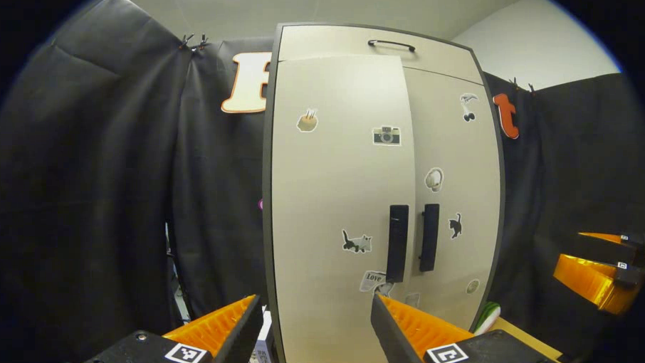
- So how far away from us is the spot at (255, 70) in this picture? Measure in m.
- ~0.73 m
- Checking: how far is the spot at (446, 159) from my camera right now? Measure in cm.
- ~40 cm
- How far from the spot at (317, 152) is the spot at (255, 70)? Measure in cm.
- ~60 cm
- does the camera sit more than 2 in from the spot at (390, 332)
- yes
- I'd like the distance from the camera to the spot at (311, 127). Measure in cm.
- ~37 cm
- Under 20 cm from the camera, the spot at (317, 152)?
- no
